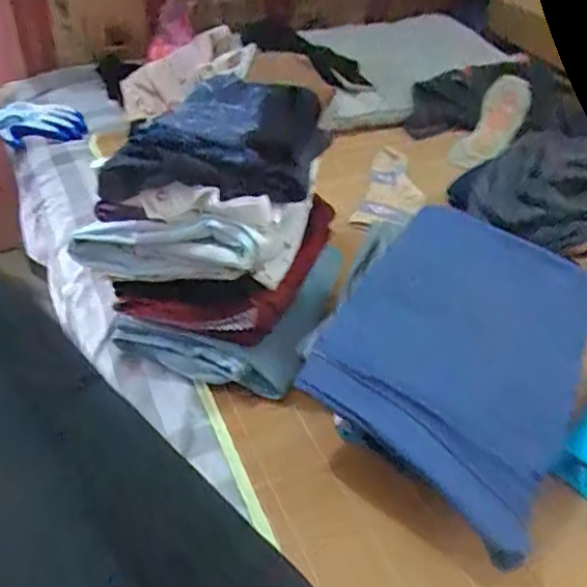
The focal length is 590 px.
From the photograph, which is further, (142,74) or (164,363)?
(142,74)

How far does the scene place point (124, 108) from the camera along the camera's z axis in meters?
1.229

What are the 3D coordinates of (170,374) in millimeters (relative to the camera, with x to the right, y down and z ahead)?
(-137, 91, 653)

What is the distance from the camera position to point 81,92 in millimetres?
1173

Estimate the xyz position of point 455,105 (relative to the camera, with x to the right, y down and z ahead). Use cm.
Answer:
(31.7, -36.7, 114.8)

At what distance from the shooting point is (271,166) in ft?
1.853

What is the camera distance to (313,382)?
1.991 ft

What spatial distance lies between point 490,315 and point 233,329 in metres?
0.275

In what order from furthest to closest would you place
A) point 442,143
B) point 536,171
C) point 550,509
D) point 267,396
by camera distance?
point 442,143 → point 536,171 → point 267,396 → point 550,509

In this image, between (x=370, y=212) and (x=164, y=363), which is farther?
(x=370, y=212)

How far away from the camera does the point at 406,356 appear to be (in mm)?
621

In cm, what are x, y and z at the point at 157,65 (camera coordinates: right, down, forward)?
(-28.0, -46.7, 121.2)

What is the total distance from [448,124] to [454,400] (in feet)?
2.274

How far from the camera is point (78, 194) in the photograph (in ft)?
3.310

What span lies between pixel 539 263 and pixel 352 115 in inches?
24.48

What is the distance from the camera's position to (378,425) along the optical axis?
0.585 m

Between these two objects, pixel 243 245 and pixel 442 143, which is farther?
pixel 442 143

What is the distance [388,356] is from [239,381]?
0.528 feet

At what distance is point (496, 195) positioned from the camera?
2.694 feet

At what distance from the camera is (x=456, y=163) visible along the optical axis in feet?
3.535

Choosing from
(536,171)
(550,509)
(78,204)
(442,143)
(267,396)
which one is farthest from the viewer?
(442,143)

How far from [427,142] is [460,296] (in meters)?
0.570

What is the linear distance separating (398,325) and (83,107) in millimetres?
852
